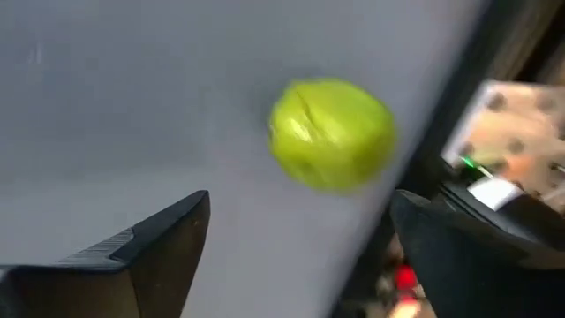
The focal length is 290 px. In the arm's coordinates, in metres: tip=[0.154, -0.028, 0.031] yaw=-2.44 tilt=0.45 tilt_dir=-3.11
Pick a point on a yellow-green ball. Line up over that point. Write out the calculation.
Yellow-green ball: pixel (331, 132)
Where the gripper would land: (285, 169)
Offset right in the image ≈ 0.016 m
Offset up in the image ≈ 0.021 m
Image right, in the arm's axes = (cos(yaw), sin(yaw)) = (cos(-2.44), sin(-2.44)) = (-0.764, -0.645)
Image up, in the arm's axes = (-sin(yaw), cos(yaw)) = (0.645, -0.764)
Move = offset right · image right + offset up · image up = 0.016 · (-0.764, -0.645) + 0.021 · (0.645, -0.764) = (0.001, -0.026) m
New position = tip + move = (0.154, -0.028) + (0.001, -0.026) = (0.155, -0.054) m
Distance to move = √(0.001² + (-0.026)²) = 0.026 m
Lined up before moving (within 0.02 m)? 0.026 ≥ 0.02, so no
